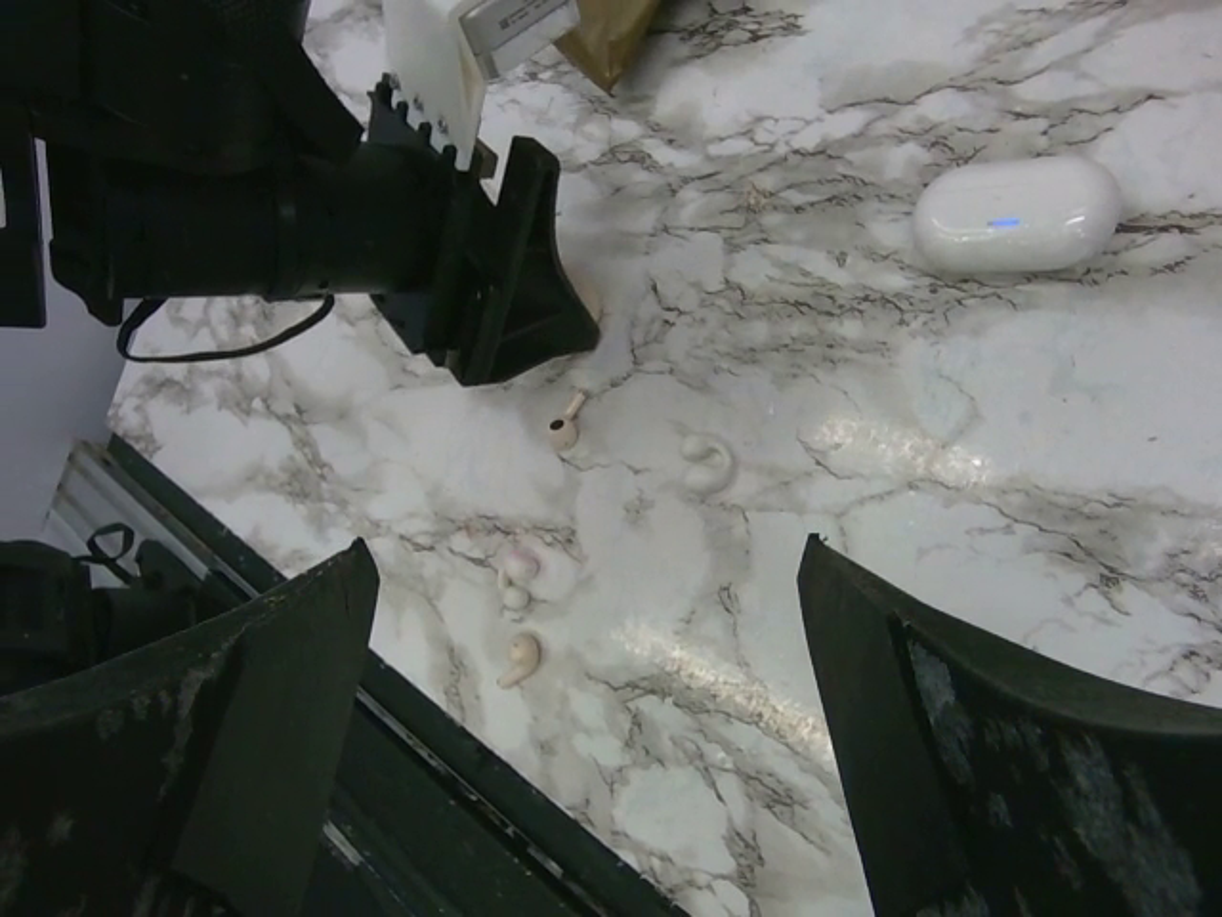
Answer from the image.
(1) How wide is the cream charging case at (1028, 214), for grasping purposes?
(A) 6.1 centimeters
(B) 2.6 centimeters
(C) 4.0 centimeters
Solution: (C)
(2) Could you tell me how far apart the cream earbud at (711, 472) and the cream charging case at (1028, 214) really are?
(A) 8.3 centimeters
(B) 28.5 centimeters
(C) 15.4 centimeters
Solution: (C)
